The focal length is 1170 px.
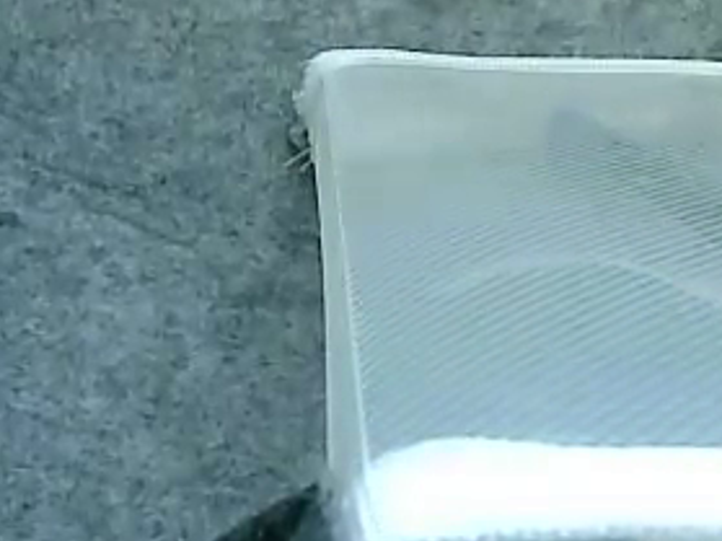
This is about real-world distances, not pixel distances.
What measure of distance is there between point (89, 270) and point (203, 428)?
51 millimetres

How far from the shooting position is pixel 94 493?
28.5cm

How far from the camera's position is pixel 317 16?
0.321 metres

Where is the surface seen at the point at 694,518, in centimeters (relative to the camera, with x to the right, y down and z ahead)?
(3.5, 2.6, 12.0)

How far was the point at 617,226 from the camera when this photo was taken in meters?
0.268

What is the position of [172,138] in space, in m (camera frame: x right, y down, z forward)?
(-0.050, -0.034, 0.311)

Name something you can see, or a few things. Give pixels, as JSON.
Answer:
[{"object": "white mesh pouch", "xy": [668, 324]}]

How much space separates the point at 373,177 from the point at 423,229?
24 millimetres

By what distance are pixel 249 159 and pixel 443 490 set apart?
0.199 metres

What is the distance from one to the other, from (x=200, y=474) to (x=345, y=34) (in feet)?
0.405

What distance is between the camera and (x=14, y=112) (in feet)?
1.025

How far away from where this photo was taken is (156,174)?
308 millimetres

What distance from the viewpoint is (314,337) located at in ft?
0.972

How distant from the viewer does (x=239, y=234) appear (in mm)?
304

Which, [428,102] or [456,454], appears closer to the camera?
[456,454]

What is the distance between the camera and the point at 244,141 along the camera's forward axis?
0.311m

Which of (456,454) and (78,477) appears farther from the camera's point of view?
(78,477)

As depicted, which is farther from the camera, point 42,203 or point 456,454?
point 42,203
